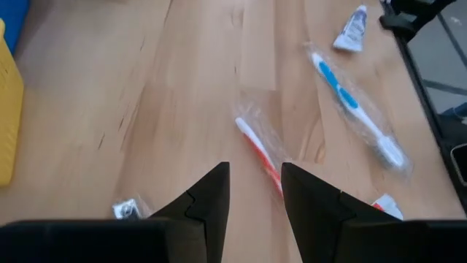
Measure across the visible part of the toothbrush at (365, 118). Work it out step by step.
Actual span ≈ 16.5 cm
Edge pixels: (315, 52), (404, 169)
Span in the image = √((404 − 315)² + (169 − 52)²) = 147 px
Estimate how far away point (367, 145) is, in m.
0.254
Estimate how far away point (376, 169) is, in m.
0.242
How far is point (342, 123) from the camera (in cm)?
26.0
